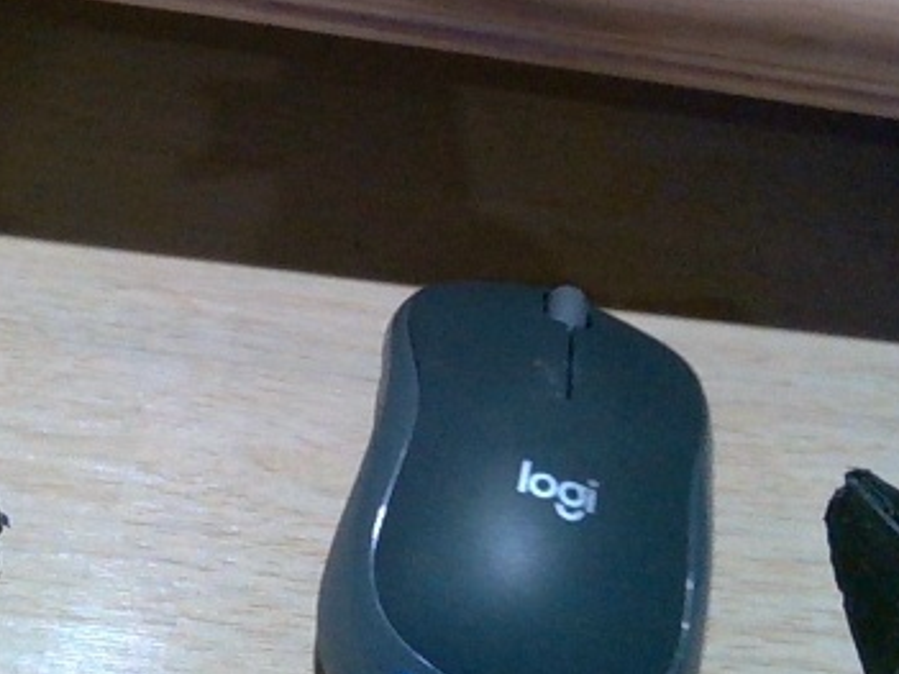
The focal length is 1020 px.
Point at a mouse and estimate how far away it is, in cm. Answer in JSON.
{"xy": [510, 616], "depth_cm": 13.5}
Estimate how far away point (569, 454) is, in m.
0.15
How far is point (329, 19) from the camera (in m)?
0.16
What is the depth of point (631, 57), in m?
0.17
